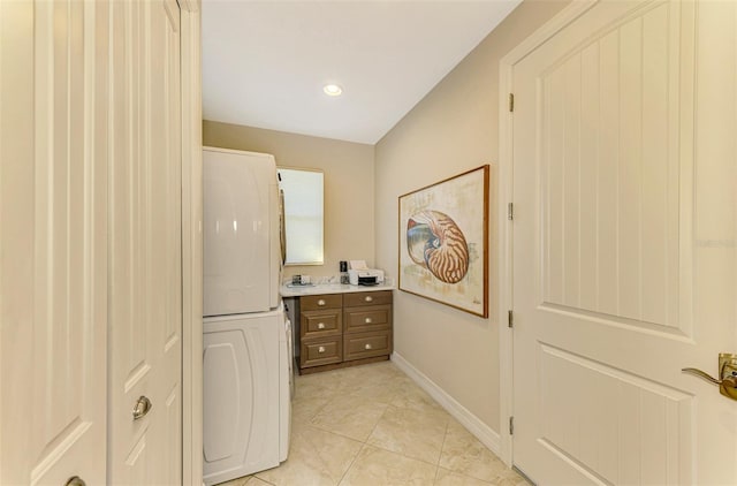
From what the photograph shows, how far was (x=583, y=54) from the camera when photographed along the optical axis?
1.21 m

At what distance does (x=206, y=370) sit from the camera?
1.43 metres

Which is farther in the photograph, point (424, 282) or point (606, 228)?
point (424, 282)

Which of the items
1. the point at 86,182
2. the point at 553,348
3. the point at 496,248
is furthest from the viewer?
the point at 496,248

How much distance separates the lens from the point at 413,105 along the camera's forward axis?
260 cm

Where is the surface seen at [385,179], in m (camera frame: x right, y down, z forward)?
(0.20, -0.76, 3.28)

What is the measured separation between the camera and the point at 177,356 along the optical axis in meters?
1.06

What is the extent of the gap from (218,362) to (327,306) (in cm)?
143

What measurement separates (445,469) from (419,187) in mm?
2074

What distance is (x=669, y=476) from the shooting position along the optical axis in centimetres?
95

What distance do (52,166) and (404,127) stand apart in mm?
2745

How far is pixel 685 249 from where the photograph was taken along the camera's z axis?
92cm

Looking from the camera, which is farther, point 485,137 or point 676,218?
point 485,137

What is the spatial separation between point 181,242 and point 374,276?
2.30 metres

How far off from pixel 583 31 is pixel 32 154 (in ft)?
5.98

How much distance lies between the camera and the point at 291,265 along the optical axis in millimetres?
3244

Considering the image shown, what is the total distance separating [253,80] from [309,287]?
2025 millimetres

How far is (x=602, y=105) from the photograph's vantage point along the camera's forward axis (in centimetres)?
114

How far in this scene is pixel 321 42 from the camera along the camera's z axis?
1.81 metres

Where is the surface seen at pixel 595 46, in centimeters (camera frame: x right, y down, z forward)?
(96, -83, 116)

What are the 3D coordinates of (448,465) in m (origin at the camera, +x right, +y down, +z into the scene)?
(0.47, 1.31, 1.61)

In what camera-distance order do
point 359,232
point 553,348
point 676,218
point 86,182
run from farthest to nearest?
point 359,232 → point 553,348 → point 676,218 → point 86,182
